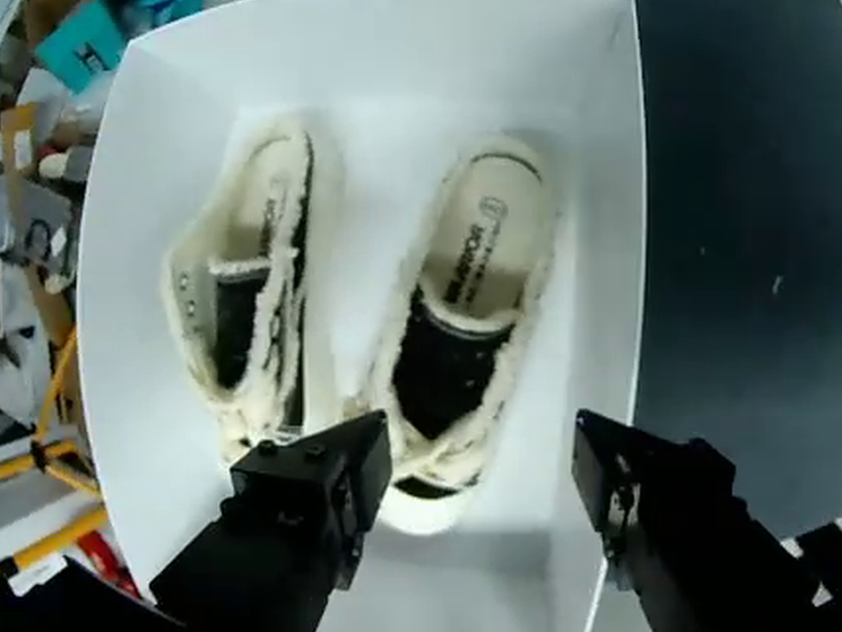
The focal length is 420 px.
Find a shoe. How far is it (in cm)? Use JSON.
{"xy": [454, 342], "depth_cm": 21.8}
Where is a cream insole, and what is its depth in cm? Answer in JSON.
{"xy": [489, 234], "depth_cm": 24.6}
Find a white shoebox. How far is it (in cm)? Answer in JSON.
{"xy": [397, 71], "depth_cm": 24.0}
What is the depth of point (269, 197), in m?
0.243
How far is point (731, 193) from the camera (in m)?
0.285
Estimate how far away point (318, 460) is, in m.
0.080
